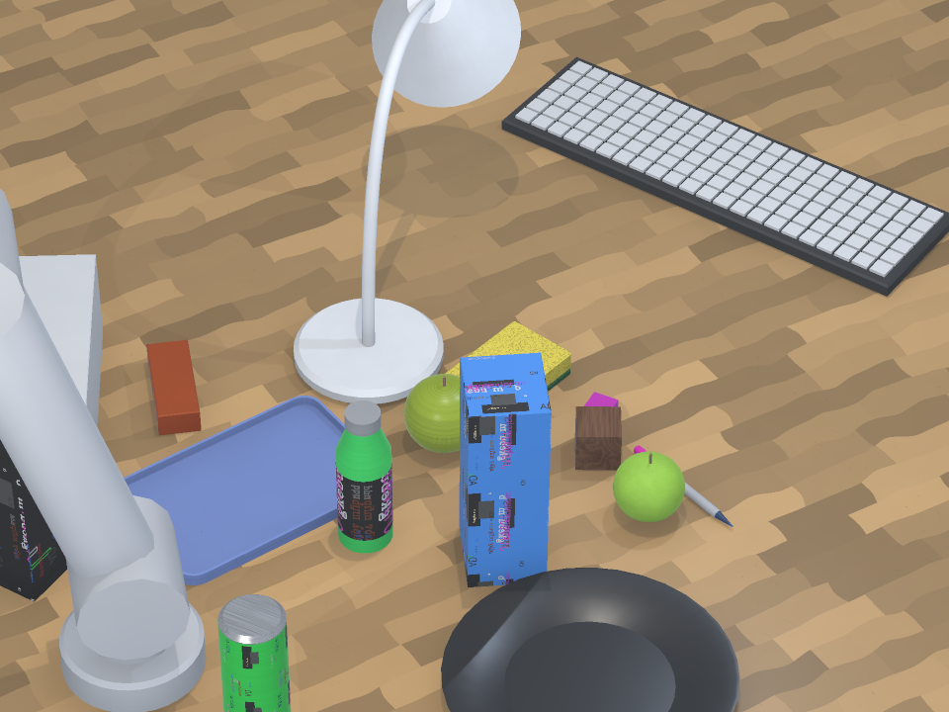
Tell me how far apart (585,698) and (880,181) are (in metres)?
0.742

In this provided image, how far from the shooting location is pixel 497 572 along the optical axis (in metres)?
2.728

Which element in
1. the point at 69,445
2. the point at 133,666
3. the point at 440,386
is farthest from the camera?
the point at 440,386

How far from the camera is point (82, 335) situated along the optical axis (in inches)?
111.60

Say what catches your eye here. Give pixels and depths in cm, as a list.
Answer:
- tray [247,487]: 282.3 cm
- box [503,468]: 265.0 cm

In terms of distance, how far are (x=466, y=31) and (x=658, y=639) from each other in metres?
0.602

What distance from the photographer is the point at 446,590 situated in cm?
273.5

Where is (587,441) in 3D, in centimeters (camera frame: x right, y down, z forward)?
(9.8, 7.4, 282.3)

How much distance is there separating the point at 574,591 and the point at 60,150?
30.64 inches

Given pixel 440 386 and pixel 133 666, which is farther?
pixel 440 386

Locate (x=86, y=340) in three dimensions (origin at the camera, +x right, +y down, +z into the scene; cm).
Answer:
(-33.5, -1.3, 283.0)

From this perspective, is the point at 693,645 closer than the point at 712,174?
Yes

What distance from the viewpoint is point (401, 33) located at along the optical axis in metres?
2.852

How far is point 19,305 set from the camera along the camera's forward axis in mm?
2339

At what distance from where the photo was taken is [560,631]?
269.5 cm

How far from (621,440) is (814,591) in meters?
0.218

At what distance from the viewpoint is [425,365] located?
2.920 metres

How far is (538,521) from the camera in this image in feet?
8.838
